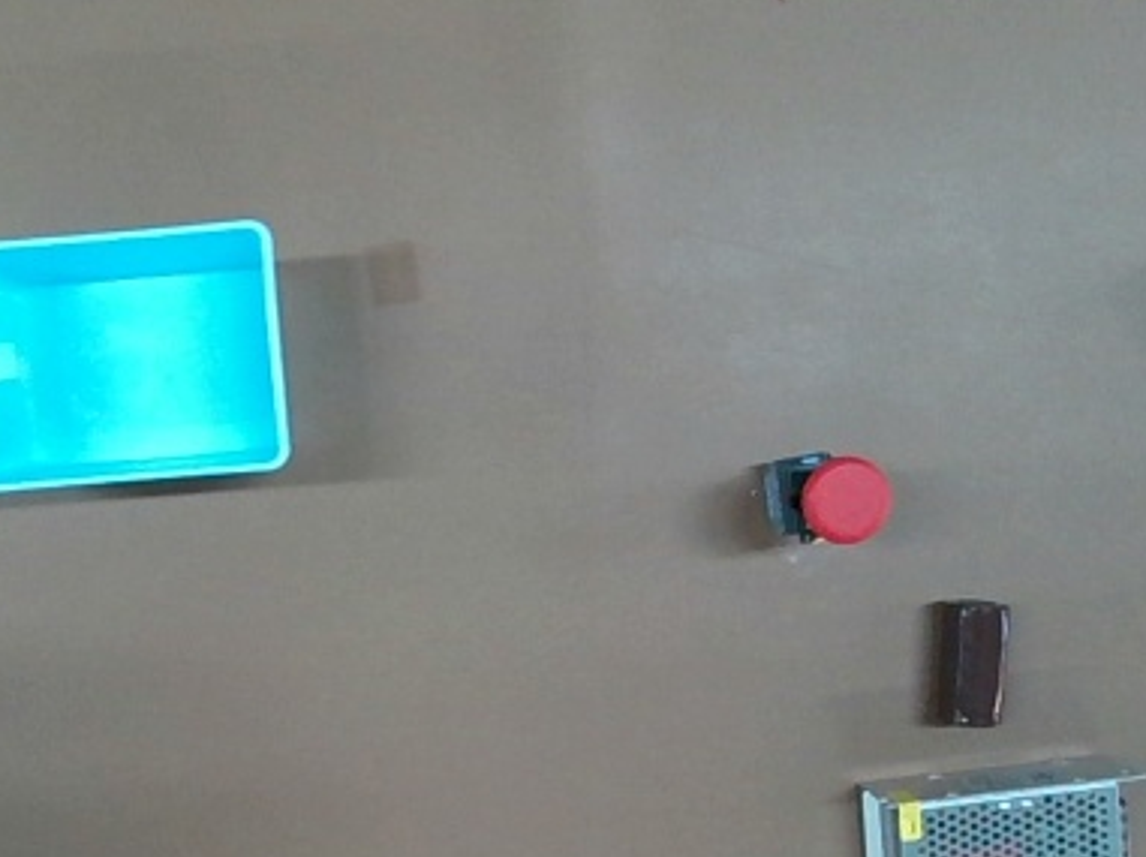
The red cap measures 4.1 cm across.
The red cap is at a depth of 50.8 cm.
